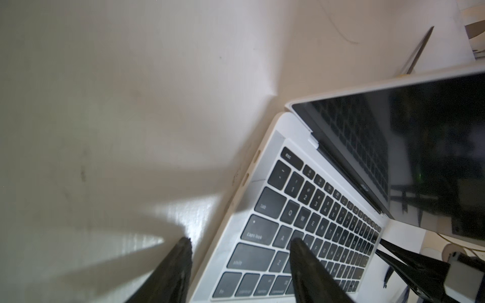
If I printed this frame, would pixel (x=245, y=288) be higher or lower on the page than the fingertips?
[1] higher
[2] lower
2
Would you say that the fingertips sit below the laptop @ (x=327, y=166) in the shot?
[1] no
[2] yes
2
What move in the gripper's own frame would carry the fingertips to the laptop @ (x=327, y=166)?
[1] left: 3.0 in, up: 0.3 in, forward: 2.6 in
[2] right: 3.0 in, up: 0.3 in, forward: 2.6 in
2
